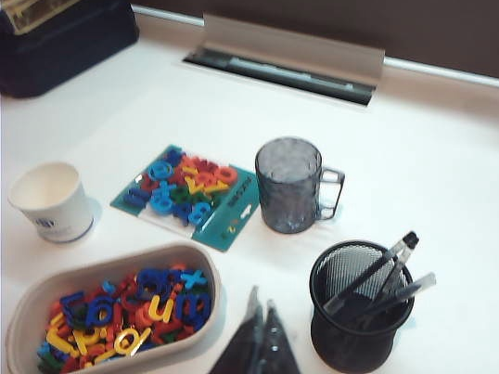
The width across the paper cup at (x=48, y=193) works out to 9.4 centimeters.
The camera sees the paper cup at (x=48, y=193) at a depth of 50.0 centimeters.
